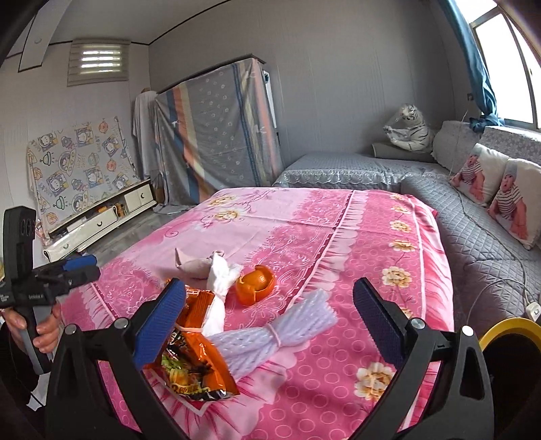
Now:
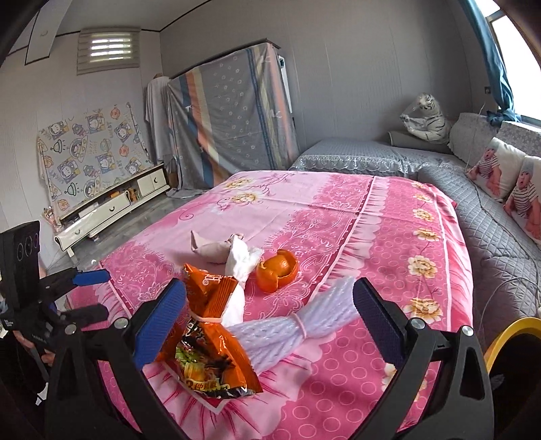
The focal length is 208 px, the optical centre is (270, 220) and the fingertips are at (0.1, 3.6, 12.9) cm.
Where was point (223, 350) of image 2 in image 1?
[203, 356]
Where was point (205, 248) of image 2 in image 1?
[188, 264]
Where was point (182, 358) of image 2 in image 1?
[167, 365]
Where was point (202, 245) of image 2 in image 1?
[185, 262]
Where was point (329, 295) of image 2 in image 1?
[300, 306]
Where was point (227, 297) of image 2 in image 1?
[205, 309]
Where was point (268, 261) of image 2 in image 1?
[247, 276]
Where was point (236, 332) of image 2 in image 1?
[215, 340]
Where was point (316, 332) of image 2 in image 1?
[290, 341]
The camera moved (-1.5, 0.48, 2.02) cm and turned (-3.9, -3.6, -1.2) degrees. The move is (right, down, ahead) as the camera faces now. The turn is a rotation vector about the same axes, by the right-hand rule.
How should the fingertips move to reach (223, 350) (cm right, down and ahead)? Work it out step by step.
In image 1: (203, 356)
Lens distortion: too large to triangulate
Estimated depth ~ 14.6 cm
Right of the camera ~ -3.9 cm
Down from the camera ~ 10.8 cm
Offset = (right, down, depth) - fingertips = (-3.9, 10.8, 14.6) - (0.1, 3.6, 12.9) = (-4.0, 7.2, 1.7) cm
Would closing now pinch that exact spot? no
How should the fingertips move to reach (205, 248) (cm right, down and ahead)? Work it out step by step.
In image 1: (188, 264)
Lens distortion: small
With the camera's turn undone = (188, 264) rotated by (3.9, 3.6, 1.2) degrees = (203, 247)
Shift in x = 203 - 205 = -2 px, too small to triangulate
Estimated depth ~ 32.4 cm
Right of the camera ~ -10.6 cm
Down from the camera ~ 4.6 cm
Offset = (right, down, depth) - fingertips = (-10.6, 4.6, 32.4) - (0.1, 3.6, 12.9) = (-10.7, 1.0, 19.5) cm
Would closing now pinch that exact spot? no
